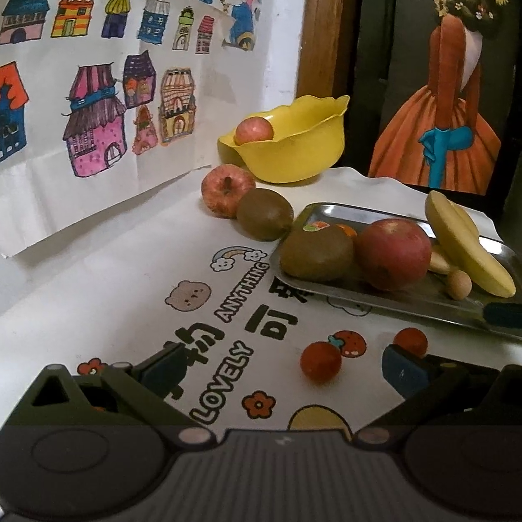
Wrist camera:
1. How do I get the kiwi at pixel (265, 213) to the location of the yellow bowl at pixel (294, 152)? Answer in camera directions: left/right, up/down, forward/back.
right by 3.3 centimetres, then up by 11.1 centimetres, then forward by 10.7 centimetres
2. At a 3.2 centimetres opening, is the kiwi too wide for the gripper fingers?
yes
